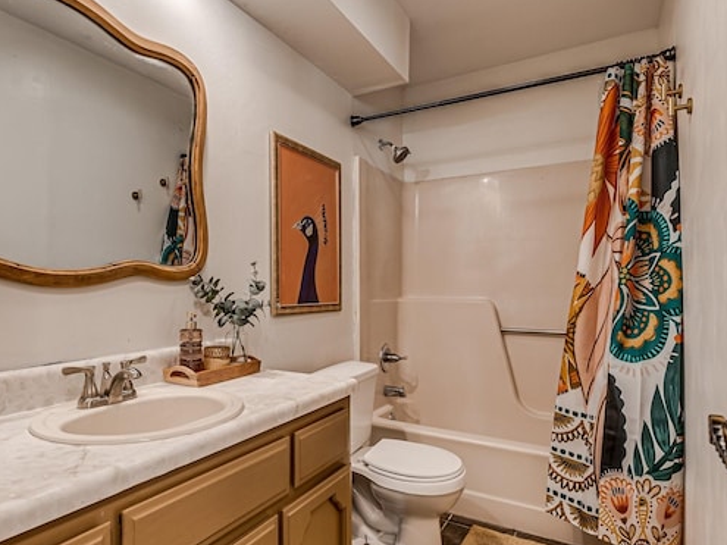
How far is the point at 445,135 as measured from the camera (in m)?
3.05

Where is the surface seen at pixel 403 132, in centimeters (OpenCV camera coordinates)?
(26, -95, 318)

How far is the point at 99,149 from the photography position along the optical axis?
4.26 feet

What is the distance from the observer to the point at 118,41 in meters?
1.35

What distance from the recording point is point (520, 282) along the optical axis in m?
2.78

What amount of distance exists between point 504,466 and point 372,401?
0.77 m

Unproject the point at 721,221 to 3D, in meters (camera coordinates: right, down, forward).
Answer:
(0.89, -0.12, 1.19)

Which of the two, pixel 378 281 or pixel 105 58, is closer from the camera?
pixel 105 58

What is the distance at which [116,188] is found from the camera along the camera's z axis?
1341 mm

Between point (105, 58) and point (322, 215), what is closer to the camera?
point (105, 58)

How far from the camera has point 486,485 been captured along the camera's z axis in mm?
2301

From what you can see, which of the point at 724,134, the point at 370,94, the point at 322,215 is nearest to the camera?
the point at 724,134

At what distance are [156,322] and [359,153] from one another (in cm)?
163

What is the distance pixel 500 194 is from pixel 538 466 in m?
1.58

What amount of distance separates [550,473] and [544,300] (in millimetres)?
1043

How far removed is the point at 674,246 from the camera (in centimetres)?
175

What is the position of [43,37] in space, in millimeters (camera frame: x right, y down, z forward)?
(-845, -616, 1170)

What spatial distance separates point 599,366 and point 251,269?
151cm

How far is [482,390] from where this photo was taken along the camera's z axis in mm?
2676

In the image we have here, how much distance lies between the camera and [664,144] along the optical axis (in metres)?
1.86

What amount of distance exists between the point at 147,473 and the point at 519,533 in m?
2.02

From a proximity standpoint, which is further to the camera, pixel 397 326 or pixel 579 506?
pixel 397 326

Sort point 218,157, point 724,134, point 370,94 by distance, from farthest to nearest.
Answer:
point 370,94 → point 218,157 → point 724,134
